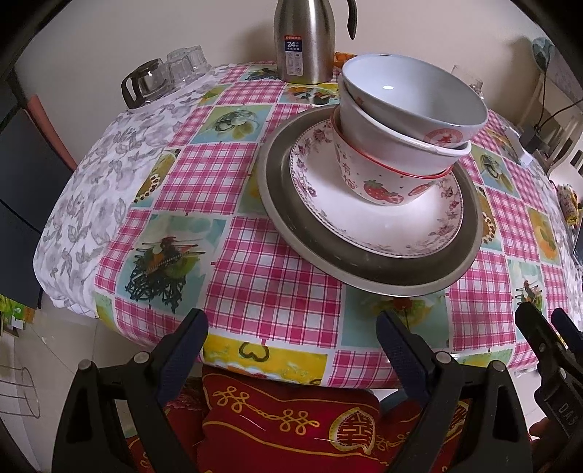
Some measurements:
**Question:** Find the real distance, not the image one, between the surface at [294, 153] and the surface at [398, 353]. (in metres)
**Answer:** 0.182 metres.

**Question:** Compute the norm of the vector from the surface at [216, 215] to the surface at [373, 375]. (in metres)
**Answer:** 0.230 metres.

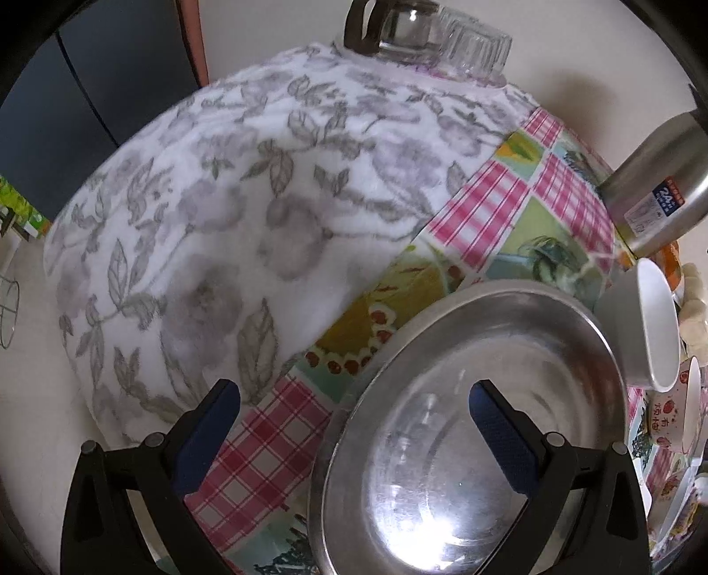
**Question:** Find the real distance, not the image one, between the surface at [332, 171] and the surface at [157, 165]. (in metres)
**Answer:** 0.173 metres.

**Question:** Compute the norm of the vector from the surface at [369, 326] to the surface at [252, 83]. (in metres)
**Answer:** 0.313 metres.

